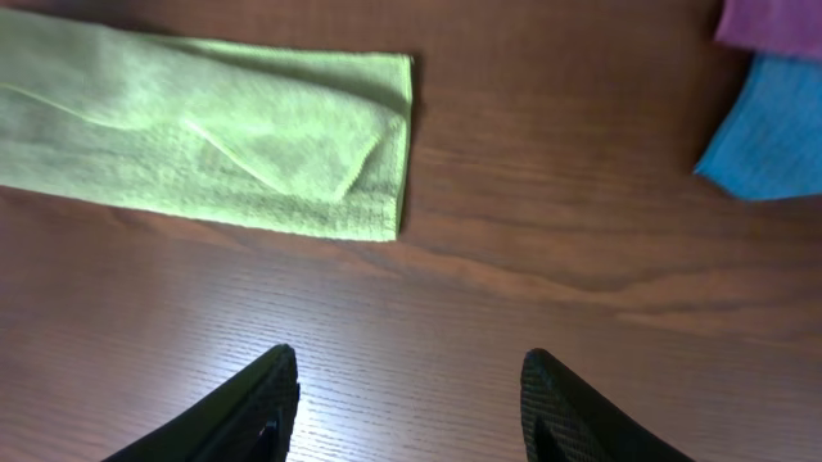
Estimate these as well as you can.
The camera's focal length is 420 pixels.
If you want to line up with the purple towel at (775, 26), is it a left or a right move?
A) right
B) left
A
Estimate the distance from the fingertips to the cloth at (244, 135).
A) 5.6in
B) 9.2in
B
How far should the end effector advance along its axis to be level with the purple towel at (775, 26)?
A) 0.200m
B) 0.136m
A
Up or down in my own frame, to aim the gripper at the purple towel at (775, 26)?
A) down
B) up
B
